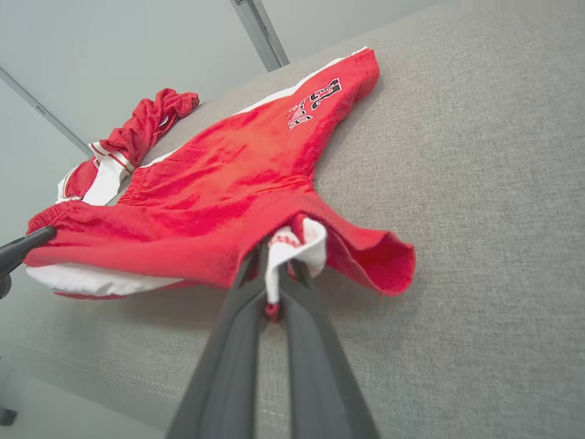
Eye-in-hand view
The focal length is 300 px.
[request] The shorts near (214, 201) — depth?
a: 16.8 centimetres
b: 25.2 centimetres
c: 11.1 centimetres
d: 37.9 centimetres
[reply] b
[request] Estimate, in the real 3D scene, the distance from the shorts near (214, 201) to the point at (412, 150).
a: 15.8 centimetres
b: 27.2 centimetres
c: 9.1 centimetres
d: 47.1 centimetres
[reply] a
[request] If I'm looking through this camera, how far away is the point at (147, 396)?
a: 16.2 centimetres
b: 24.1 centimetres
[reply] b
